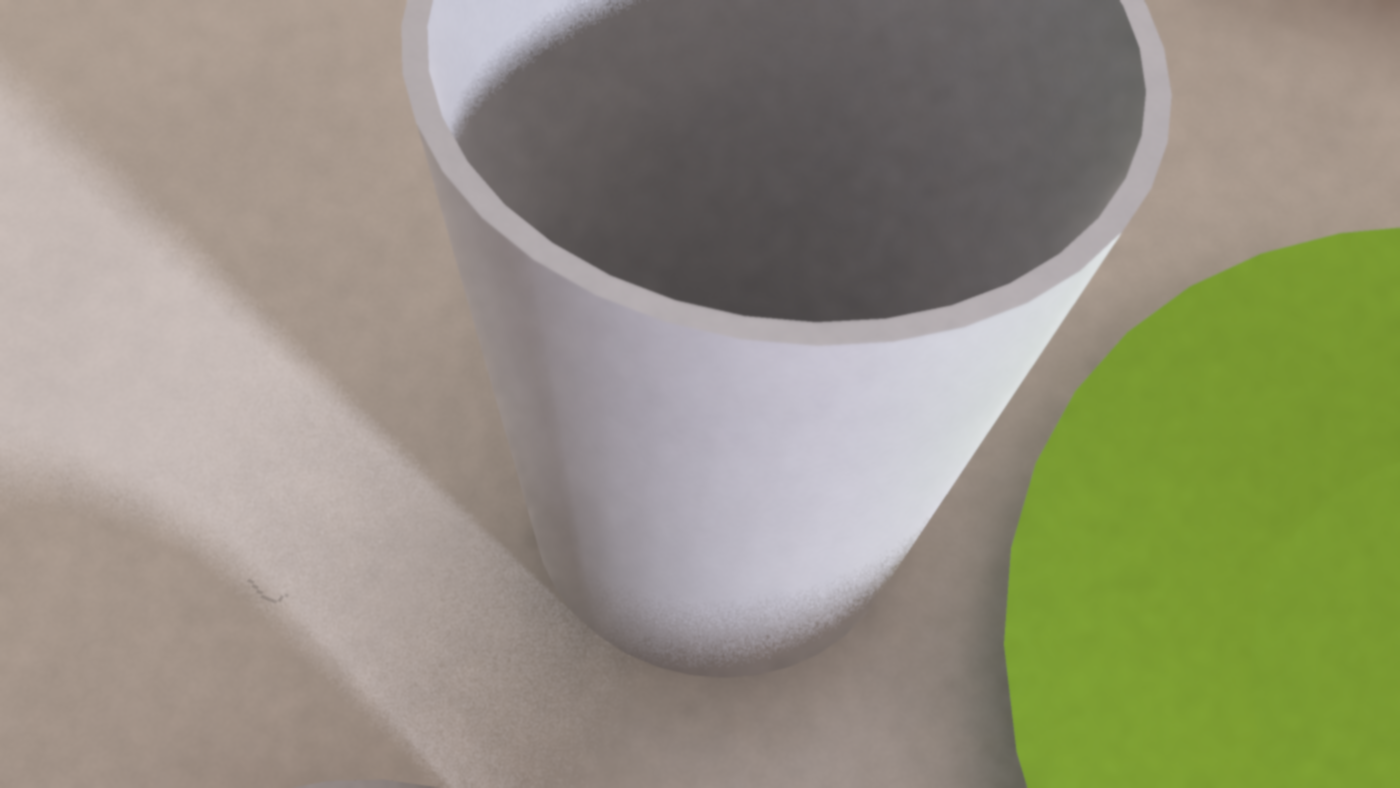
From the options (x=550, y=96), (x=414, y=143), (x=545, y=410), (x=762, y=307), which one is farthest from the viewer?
(x=414, y=143)

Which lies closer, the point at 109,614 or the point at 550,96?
the point at 550,96

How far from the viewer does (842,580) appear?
0.230 metres

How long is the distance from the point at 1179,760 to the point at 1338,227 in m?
0.134

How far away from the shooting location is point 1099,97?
202mm

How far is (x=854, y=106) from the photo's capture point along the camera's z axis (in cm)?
24.4

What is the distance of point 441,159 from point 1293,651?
17.1 centimetres

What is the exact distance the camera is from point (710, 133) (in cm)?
25.2

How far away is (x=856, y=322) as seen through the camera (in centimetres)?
16.5

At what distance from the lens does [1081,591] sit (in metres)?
0.258

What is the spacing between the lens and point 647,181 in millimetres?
255

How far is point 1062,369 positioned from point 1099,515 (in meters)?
0.042

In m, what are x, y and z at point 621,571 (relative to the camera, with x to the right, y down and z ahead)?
(-0.011, 0.026, 0.230)

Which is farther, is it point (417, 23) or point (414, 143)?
point (414, 143)

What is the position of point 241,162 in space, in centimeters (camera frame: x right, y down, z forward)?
(-9.1, -4.6, 31.6)

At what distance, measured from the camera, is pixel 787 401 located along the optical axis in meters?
0.174

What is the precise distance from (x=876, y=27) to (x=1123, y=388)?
0.086 meters
